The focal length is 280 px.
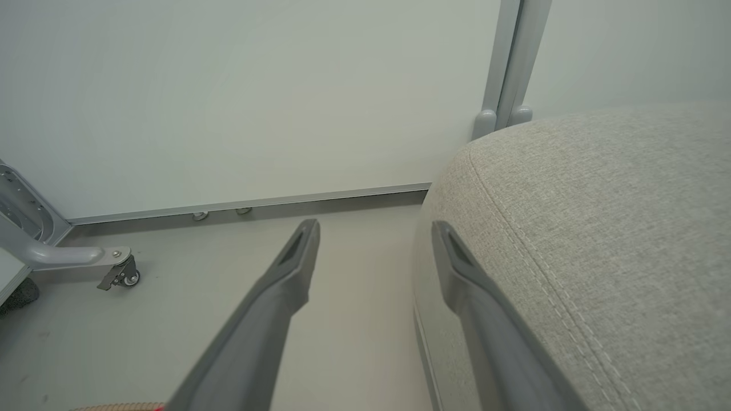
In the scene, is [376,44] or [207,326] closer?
[376,44]

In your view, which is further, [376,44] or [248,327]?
[376,44]

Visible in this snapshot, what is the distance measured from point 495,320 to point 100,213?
850 mm

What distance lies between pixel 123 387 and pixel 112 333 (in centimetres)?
12.1

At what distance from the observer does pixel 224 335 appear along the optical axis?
0.208ft

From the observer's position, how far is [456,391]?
0.219 m

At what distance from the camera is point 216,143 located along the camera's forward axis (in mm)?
533

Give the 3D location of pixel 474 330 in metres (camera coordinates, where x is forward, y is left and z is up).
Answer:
(0.071, -0.028, -0.032)

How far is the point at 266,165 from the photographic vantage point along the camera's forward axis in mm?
574

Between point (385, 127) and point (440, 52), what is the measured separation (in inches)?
6.08

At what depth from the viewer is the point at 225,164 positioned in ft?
1.854

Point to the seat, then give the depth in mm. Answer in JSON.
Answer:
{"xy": [617, 229], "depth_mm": 153}

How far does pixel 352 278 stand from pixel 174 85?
1.517 ft

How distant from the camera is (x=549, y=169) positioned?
0.203 meters

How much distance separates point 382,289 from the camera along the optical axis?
0.523 meters

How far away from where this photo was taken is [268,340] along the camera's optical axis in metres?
0.067

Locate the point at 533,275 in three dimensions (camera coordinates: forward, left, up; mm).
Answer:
(163, -99, -42)

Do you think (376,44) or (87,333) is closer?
(376,44)
